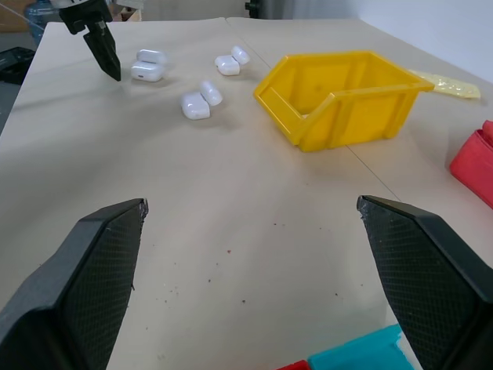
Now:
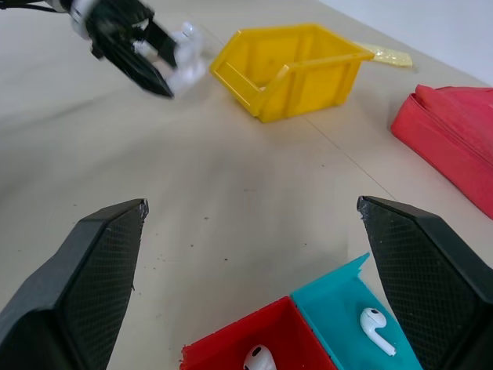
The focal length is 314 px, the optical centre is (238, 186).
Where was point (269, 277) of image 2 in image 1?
[289, 329]
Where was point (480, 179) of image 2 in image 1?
out of view
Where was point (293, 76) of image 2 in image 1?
[339, 105]
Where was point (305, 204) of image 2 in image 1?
[340, 247]
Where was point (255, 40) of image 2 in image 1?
[302, 66]
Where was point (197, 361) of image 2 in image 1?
out of view
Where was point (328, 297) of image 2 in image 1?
[356, 364]
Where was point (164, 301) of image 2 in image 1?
[170, 341]
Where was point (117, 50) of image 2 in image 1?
moved
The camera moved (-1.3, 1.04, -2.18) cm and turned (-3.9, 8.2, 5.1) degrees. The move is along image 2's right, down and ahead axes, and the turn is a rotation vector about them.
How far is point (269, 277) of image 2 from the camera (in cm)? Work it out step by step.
Same point in image 1: (289, 329)
Lens distortion: small
Without the rotation = (289, 329) rotated by (3.9, -8.2, -5.1) degrees = (254, 299)
Disparity in y = 299 - 277 = 22 px
Pixels from centre = 299 - 186 = 113 px
Depth = (focal length * move down - pixels from centre * move ahead) / disparity = (314 * 1.04 - 113 * (-2.18)) / 22 = (326.56 - (-246.34)) / 22 = 572.9 / 22 = 26.0 cm
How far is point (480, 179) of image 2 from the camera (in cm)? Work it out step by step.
Same point in image 1: out of view, so can't triangulate
Depth: about 33.1 cm
